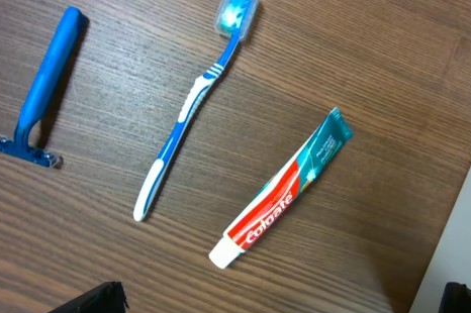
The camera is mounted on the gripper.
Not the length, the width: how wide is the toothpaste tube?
About 2.4 cm
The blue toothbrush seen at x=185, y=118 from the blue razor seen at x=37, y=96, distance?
About 9.7 cm
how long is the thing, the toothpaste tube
About 14.3 cm
